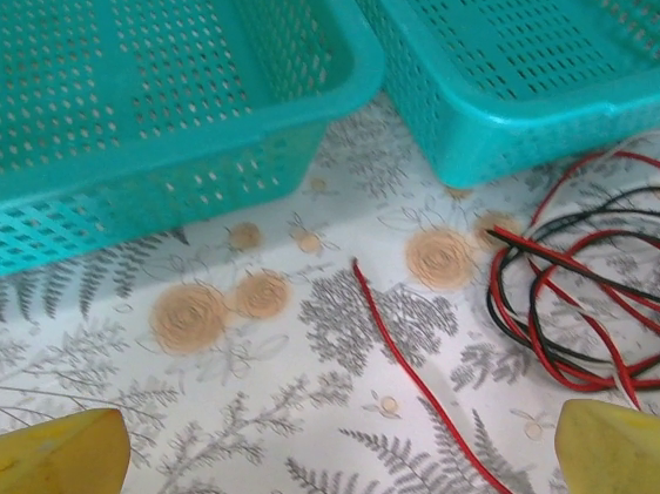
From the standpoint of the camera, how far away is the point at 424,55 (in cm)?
19.9

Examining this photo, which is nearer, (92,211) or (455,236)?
(92,211)

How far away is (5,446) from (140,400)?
0.537 feet

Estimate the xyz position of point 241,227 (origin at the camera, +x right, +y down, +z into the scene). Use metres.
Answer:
(-0.054, -0.012, 0.277)

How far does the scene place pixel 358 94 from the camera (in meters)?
0.187

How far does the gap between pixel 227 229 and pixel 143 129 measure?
0.097 m

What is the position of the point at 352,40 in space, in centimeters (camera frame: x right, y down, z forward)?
(1.0, -9.0, 20.2)

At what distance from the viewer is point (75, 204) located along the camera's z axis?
205mm

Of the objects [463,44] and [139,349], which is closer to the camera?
[139,349]

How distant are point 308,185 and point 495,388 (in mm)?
162

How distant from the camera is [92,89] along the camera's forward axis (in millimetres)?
324

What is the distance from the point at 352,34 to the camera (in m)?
0.204

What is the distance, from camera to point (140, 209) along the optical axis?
22.9 cm

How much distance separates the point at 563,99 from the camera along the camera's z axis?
189mm

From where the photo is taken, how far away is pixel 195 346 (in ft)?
0.791

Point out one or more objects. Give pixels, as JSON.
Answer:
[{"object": "single red cable", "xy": [421, 385]}]

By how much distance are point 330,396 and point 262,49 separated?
0.235m

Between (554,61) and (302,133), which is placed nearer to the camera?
(302,133)
